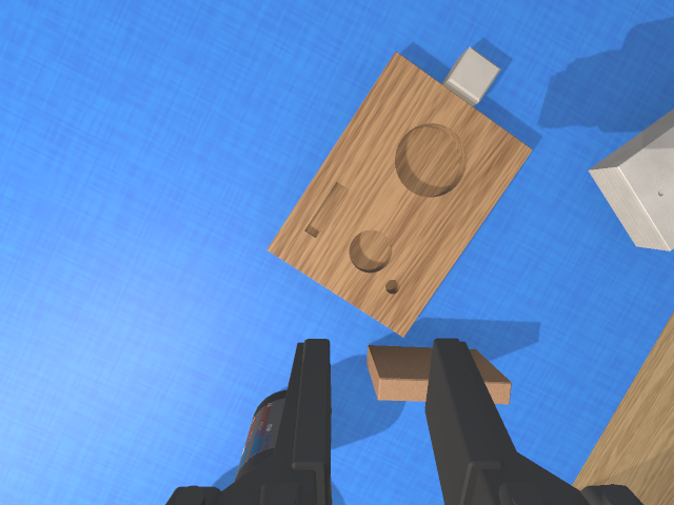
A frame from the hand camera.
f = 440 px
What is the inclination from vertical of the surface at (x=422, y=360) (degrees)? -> Roughly 0 deg
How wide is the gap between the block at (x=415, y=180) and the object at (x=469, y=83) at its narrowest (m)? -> Roughly 0.005 metres
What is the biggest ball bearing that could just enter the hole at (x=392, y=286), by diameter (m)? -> Roughly 0.011 metres
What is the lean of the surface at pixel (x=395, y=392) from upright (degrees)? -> Roughly 90 deg
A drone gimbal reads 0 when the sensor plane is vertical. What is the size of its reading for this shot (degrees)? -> Roughly 83 deg
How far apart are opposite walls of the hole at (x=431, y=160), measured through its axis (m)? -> Roughly 0.051 metres
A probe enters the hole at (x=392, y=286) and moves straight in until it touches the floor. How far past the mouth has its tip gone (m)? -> Roughly 0.015 metres
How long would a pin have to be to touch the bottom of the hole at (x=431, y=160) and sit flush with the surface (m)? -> Roughly 0.017 metres
